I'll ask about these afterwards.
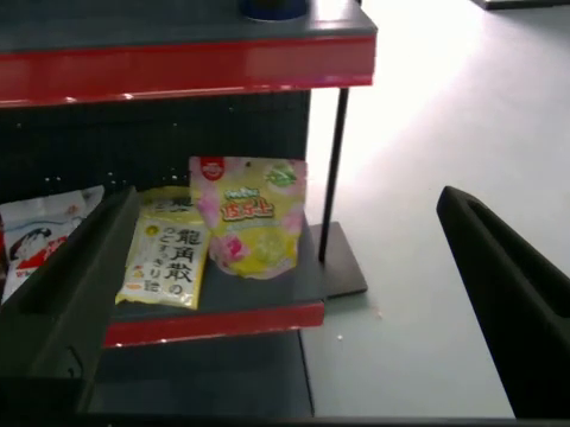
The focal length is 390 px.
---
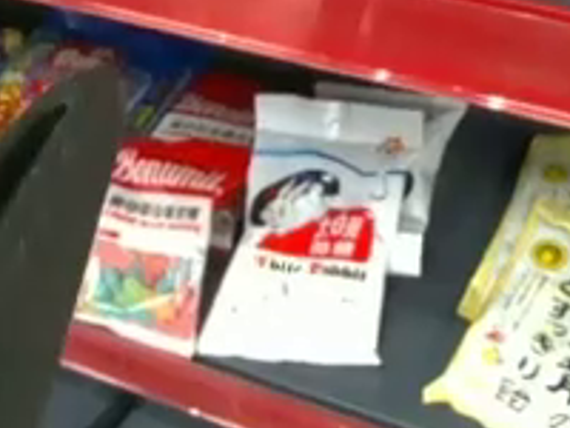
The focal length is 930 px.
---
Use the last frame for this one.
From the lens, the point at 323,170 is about 29.4 inches away.
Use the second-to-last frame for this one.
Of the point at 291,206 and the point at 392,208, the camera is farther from the point at 392,208.
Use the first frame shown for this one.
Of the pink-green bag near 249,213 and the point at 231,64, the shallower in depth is the point at 231,64.
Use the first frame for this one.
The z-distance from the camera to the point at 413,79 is 85.1 inches.
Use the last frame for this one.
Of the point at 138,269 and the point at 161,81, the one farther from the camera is the point at 161,81.
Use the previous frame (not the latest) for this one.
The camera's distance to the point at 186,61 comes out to 12.1 inches.
